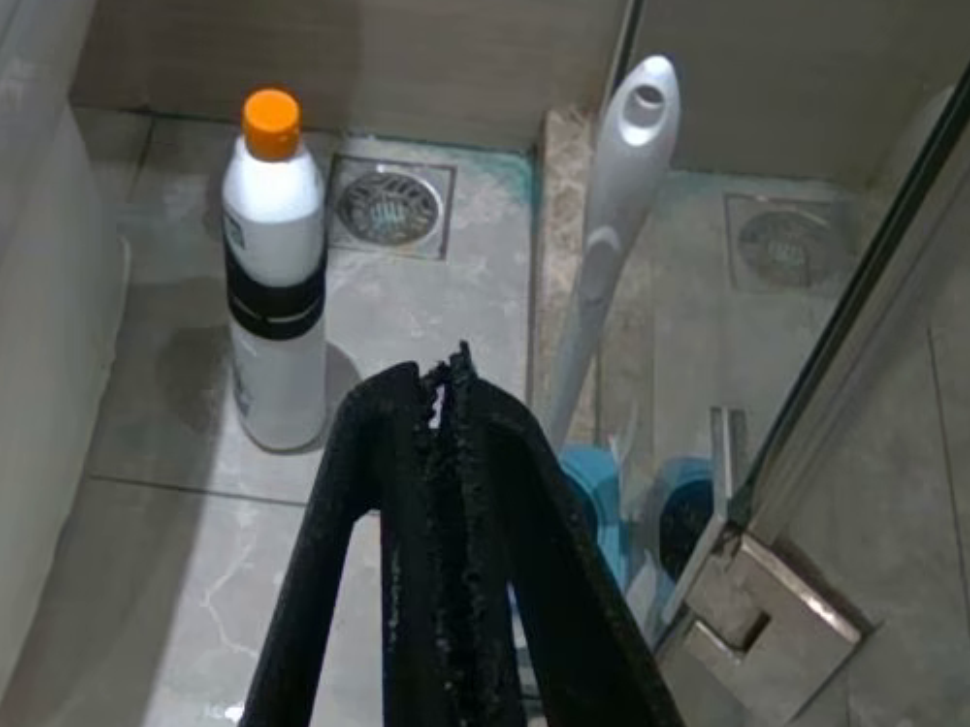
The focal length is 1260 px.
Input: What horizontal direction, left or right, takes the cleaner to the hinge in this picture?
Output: right
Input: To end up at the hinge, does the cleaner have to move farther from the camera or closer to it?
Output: closer
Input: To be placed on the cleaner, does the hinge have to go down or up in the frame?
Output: up
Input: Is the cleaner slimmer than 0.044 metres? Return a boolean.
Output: false
